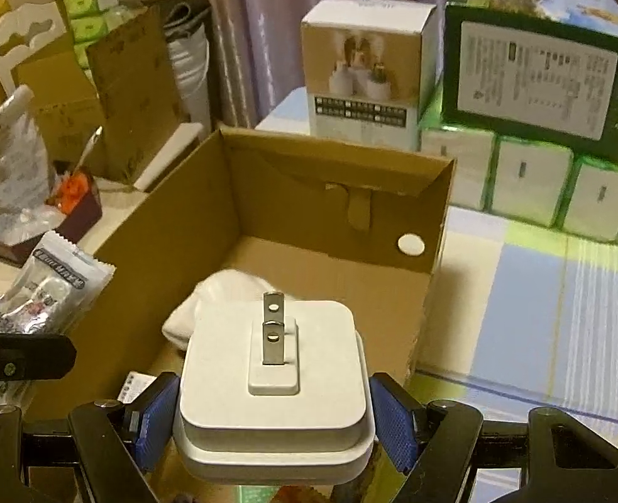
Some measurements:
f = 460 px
Q1. Where along the depth axis is the spot at (x=307, y=371), counting from the camera?
1) 0.6 in
2) 2.5 in
3) 1.3 in
4) 5.0 in
A1. 4

Q2. Which is the far one, the spot at (x=367, y=194) or the spot at (x=165, y=117)?
1) the spot at (x=367, y=194)
2) the spot at (x=165, y=117)
A2. 2

Q3. Depth check: is the spot at (x=362, y=245) in front of the spot at (x=461, y=354) from the camera's point of view?
1) No
2) Yes
A3. 1

Q4. Which lies at a shorter distance from the camera: the spot at (x=194, y=334) or the spot at (x=143, y=12)?
1) the spot at (x=194, y=334)
2) the spot at (x=143, y=12)
A4. 1

Q5. Now find how far the spot at (x=194, y=334) is from the spot at (x=307, y=371).
1) 1.4 in
2) 0.7 in
A5. 1

Q6. Based on this photo, what's the distance between the spot at (x=143, y=12) and the spot at (x=367, y=194)?
1) 170.9 in
2) 85.5 in
3) 42.8 in
4) 21.4 in
A6. 3

